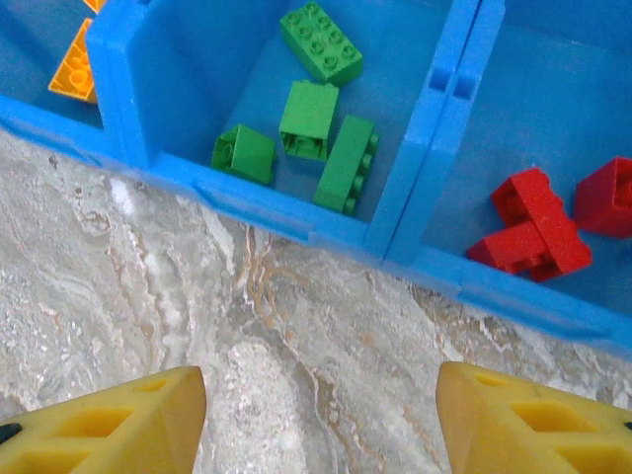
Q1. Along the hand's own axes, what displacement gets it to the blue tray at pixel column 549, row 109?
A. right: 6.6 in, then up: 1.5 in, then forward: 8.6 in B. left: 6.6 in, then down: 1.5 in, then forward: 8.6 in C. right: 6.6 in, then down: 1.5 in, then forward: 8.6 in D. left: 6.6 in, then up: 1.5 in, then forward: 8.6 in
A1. A

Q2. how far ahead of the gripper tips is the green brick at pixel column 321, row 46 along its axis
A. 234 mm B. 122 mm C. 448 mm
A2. A

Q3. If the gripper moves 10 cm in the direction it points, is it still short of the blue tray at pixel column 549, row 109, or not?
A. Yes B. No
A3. A

